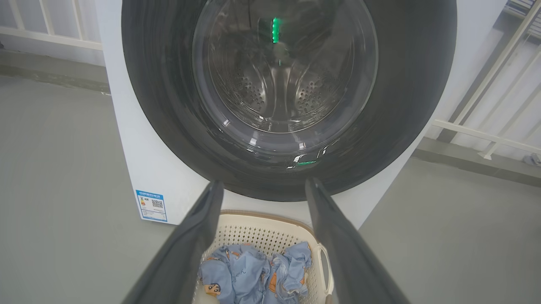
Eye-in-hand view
Is the point at (86,26) nearer to the point the photo was taken from than the point at (340,55)?
Nope.
Please report the distance between the lens and the perforated steel drum at pixel (278,96). In millimetres, please. Roughly is fine. Answer in a sentence.
The distance between the camera and the perforated steel drum at pixel (278,96) comes out to 395 mm.
The point at (125,187) is how far from the camera? In millimetres, please. Roughly is fine. Answer in a sentence.
Looking through the camera, the point at (125,187) is about 638 mm away.
How much more distant than the point at (296,86) is the point at (66,134)? In millimetres, please. Roughly is fine. Answer in a sentence.
Along the optical axis, the point at (66,134) is offset behind the point at (296,86) by 400 mm.
